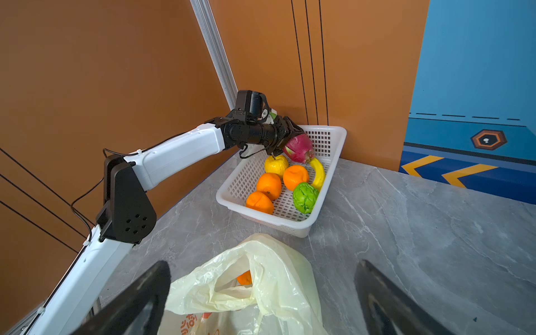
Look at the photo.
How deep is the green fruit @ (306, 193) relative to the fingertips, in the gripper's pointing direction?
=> 31.9 cm
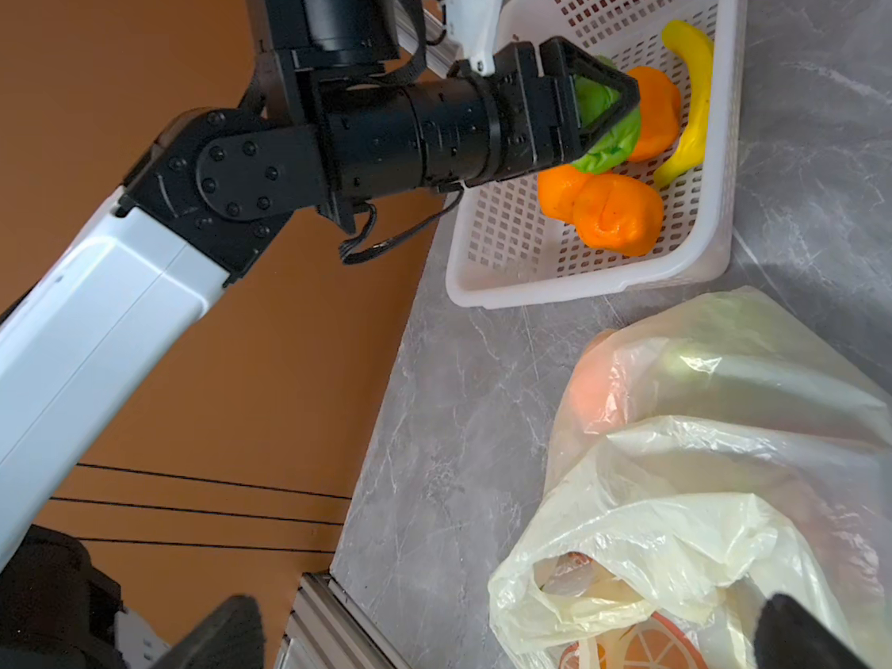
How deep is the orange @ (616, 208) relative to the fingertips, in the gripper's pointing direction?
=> 36.4 cm
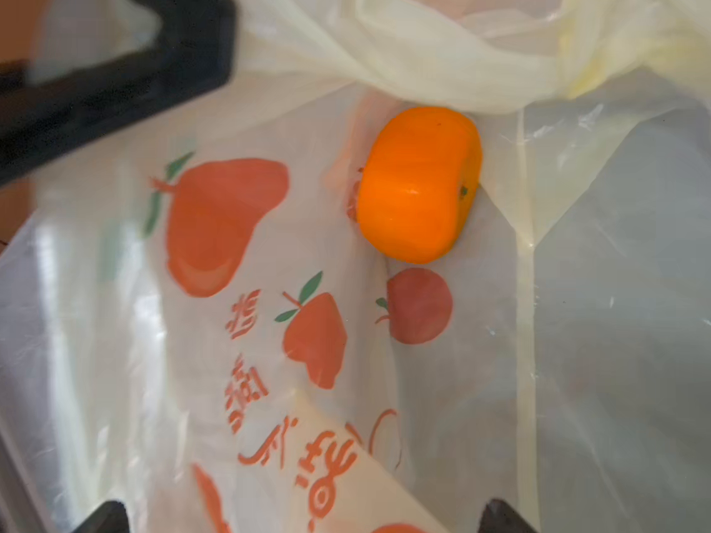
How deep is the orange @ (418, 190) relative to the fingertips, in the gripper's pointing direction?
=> 15.4 cm
